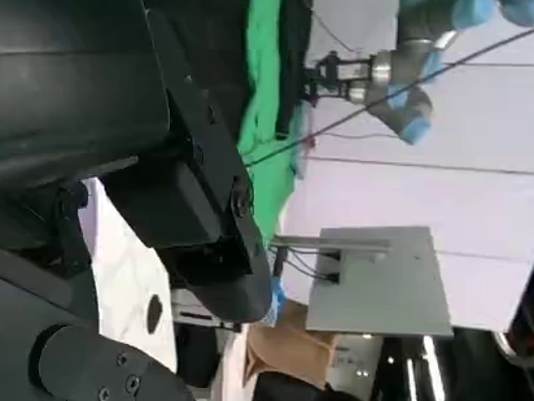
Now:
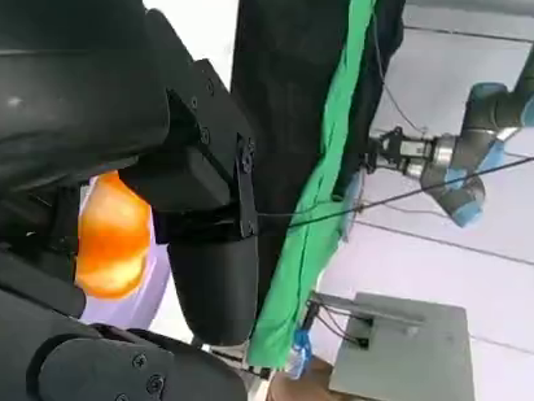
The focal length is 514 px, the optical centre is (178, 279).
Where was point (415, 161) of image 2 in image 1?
[355, 84]
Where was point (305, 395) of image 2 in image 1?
[284, 339]
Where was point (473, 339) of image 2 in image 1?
[441, 255]
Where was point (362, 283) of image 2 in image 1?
[323, 219]
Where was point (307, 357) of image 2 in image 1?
[280, 302]
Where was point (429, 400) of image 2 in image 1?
[405, 322]
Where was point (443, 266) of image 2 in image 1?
[403, 188]
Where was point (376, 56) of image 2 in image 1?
out of view
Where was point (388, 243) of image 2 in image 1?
[345, 174]
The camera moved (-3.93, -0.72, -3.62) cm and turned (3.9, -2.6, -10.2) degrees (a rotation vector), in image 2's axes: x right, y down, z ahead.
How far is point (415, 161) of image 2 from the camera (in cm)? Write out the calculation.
Same point in image 1: (355, 84)
Lens distortion: small
Without the rotation = (355, 84) rotated by (-3.9, 2.6, 10.2) degrees = (406, 156)
Shift in x = 406 − 415 = -9 px, too small to triangulate
Estimated depth ≈ 125.4 cm
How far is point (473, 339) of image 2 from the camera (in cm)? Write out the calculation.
Same point in image 1: (441, 255)
Lens distortion: small
Without the rotation = (441, 255) rotated by (-3.9, 2.6, 10.2) degrees = (469, 340)
Shift in x = 469 − 473 = -4 px, too small to triangulate
Estimated depth ≈ 222.3 cm
